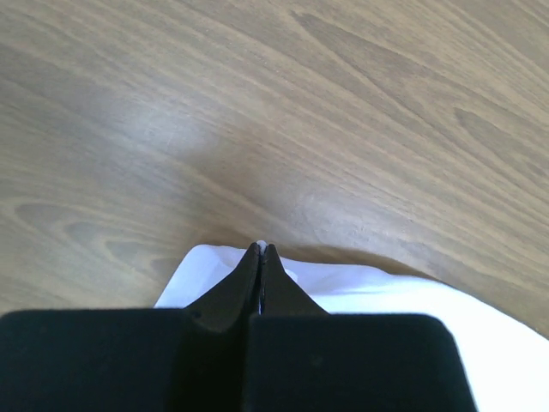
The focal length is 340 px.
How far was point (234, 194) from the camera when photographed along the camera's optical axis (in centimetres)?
20.2

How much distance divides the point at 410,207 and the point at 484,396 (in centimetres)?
16.9

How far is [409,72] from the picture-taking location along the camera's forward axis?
0.211m

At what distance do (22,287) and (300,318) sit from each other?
0.214 meters

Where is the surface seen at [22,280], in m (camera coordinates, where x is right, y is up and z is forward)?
(-0.143, -0.039, 0.187)

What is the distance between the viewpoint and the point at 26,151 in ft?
0.584

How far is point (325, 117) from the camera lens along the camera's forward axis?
205 mm

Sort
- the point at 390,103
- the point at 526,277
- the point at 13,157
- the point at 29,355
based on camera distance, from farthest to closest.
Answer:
the point at 526,277 > the point at 390,103 > the point at 13,157 > the point at 29,355

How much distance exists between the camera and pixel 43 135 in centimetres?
17.8

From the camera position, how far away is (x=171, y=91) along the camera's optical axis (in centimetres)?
18.7

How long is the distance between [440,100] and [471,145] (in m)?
0.038

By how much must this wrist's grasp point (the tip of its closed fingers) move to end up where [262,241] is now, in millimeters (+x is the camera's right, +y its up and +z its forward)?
(-2, -1, 57)

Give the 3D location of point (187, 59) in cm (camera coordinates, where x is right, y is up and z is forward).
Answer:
(-5.0, 8.4, 18.6)

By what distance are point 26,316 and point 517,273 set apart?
29.9 cm

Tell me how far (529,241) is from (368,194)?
0.136m

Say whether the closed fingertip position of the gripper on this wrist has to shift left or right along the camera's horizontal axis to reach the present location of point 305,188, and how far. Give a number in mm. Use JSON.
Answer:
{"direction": "right", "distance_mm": 24}

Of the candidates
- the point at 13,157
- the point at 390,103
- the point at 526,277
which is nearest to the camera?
the point at 13,157

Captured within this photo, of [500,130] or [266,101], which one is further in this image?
[500,130]

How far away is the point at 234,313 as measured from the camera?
0.248 feet

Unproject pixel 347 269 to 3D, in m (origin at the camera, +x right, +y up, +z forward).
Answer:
(0.047, -0.039, 0.221)

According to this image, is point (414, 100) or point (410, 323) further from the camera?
point (414, 100)

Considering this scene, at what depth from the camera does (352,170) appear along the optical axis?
213mm

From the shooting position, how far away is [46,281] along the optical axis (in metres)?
0.189

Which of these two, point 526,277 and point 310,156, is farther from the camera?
point 526,277

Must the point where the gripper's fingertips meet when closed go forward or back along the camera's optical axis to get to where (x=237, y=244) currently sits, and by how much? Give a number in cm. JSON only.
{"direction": "forward", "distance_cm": 5.7}

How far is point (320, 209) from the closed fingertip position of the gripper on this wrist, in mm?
74

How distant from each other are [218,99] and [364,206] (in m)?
0.112
